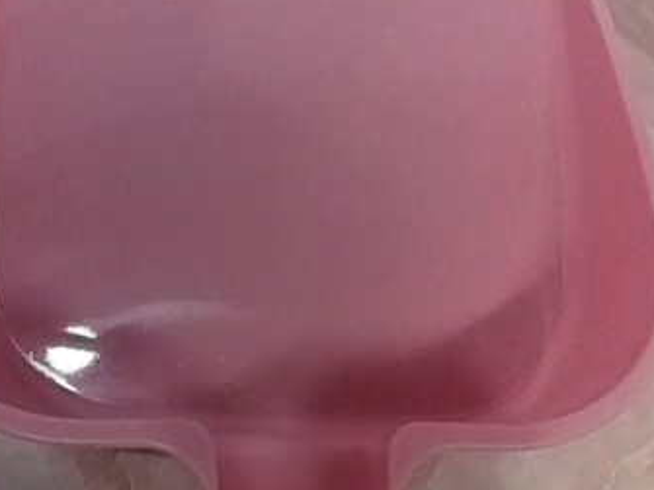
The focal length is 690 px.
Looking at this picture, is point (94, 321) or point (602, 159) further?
point (602, 159)

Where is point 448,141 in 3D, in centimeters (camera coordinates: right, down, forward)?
(2.6, -2.2, 14.5)

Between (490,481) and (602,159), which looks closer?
(490,481)

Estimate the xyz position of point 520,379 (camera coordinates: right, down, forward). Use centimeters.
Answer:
(3.9, 2.7, 13.4)

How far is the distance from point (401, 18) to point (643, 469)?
114 mm

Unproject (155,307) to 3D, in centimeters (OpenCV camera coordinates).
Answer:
(-3.2, 1.2, 12.6)

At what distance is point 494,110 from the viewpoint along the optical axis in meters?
0.149

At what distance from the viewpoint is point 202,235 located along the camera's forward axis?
132 millimetres

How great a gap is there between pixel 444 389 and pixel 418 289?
0.020 m

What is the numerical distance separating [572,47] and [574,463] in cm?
9.7

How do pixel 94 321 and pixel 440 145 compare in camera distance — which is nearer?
pixel 94 321

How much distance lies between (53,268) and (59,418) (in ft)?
0.094

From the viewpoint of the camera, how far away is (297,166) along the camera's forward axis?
5.45 inches

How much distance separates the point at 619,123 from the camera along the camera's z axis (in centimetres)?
15.3

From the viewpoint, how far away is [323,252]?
13.4cm

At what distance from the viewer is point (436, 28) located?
15.3 centimetres

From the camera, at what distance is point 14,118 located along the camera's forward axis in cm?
13.2

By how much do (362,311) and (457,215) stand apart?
0.029 meters

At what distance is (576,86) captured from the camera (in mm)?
154

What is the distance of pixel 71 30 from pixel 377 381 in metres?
0.099

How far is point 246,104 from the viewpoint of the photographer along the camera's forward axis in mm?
141
